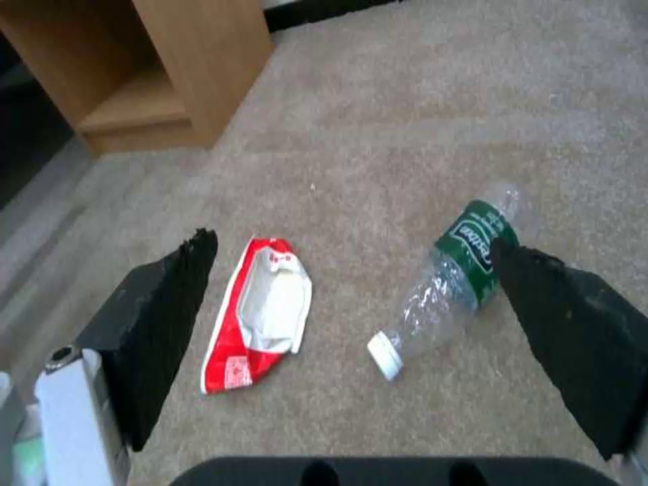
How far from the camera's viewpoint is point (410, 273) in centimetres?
36.1

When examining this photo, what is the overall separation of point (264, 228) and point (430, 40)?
0.42 m

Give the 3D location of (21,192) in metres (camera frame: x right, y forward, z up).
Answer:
(-0.789, 0.845, 0.098)

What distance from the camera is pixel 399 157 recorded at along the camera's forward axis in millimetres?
467

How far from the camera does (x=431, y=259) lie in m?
0.30

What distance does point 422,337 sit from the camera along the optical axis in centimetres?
29.7

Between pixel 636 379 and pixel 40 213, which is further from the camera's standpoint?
pixel 40 213

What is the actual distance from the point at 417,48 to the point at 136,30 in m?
0.77

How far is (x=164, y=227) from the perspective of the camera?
0.56 meters

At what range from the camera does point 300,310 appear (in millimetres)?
365

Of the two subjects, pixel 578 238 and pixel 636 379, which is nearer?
pixel 636 379

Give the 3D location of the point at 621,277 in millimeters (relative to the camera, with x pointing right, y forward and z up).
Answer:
(264, 290, -23)

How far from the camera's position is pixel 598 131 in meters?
0.38

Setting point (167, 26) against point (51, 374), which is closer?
point (51, 374)

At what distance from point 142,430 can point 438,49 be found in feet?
2.11

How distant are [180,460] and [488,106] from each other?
51.0cm

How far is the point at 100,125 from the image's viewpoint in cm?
74.9
